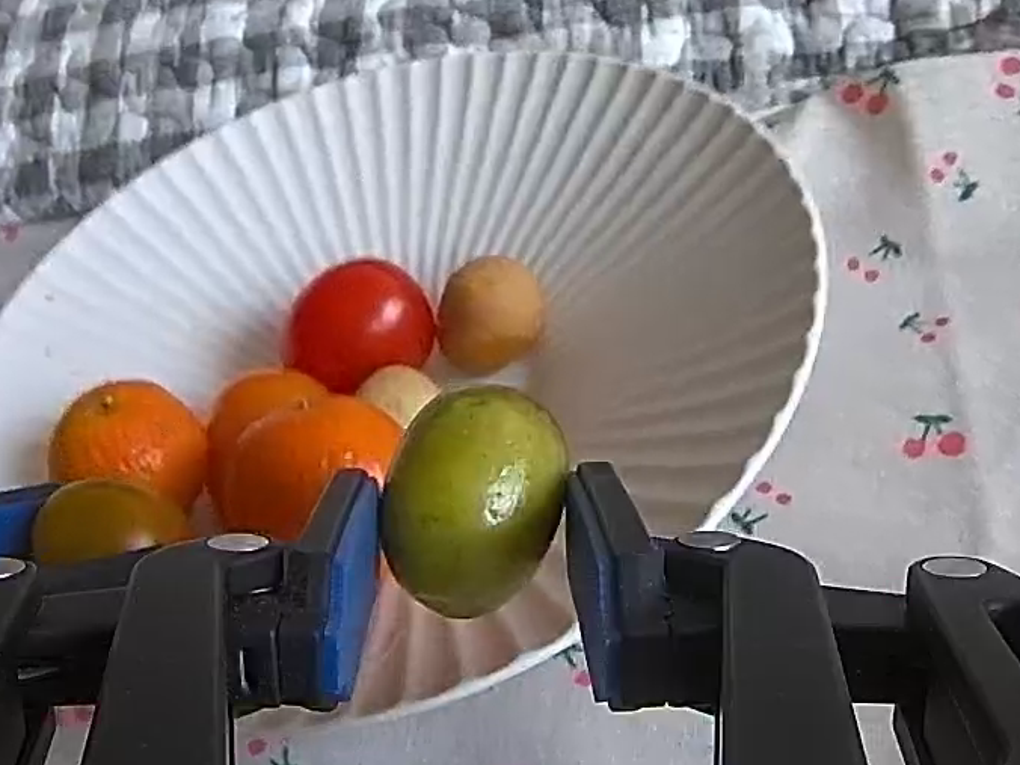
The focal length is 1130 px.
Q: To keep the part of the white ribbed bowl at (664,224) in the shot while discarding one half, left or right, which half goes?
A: left
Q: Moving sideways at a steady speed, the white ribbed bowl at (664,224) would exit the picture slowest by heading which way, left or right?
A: left
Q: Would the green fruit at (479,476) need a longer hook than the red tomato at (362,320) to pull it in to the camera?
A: no
